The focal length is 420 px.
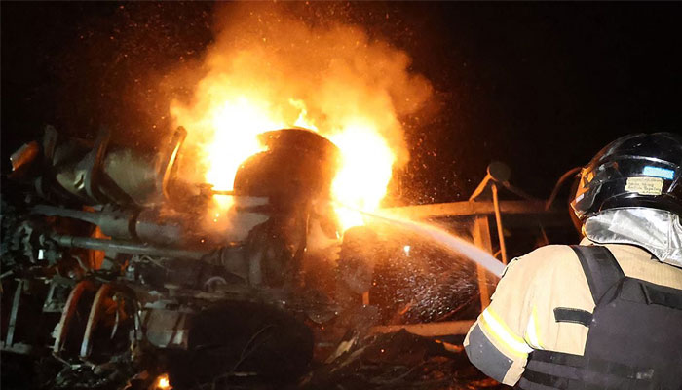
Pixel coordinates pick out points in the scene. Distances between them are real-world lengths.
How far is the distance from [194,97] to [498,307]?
323 inches

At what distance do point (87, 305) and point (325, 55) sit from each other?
262 inches

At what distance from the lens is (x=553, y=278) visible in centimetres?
194

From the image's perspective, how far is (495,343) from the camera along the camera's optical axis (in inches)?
82.0

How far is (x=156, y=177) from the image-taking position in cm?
534

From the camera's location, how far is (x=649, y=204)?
7.02ft

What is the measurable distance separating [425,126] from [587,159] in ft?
15.8

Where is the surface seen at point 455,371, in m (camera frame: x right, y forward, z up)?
(1.24, 4.52, -1.92)

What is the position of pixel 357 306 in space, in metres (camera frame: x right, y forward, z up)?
(0.20, 5.19, -1.39)

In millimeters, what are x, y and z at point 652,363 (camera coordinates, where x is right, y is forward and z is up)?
(1462, 1958, -789)

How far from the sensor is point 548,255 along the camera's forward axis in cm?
201

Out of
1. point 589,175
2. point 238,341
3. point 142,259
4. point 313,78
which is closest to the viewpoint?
point 589,175

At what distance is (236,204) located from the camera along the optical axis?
5.37 meters

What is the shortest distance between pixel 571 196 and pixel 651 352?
4.75 ft

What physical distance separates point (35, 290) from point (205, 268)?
2578mm

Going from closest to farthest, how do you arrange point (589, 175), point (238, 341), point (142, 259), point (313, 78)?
point (589, 175) < point (238, 341) < point (142, 259) < point (313, 78)

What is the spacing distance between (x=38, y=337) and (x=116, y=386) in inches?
97.8

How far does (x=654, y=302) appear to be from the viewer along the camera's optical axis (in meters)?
1.94

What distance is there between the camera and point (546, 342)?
197 cm

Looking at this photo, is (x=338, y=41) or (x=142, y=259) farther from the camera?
(x=338, y=41)

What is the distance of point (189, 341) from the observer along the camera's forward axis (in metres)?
4.97

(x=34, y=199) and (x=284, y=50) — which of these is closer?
(x=34, y=199)

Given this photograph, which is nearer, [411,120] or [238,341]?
[238,341]
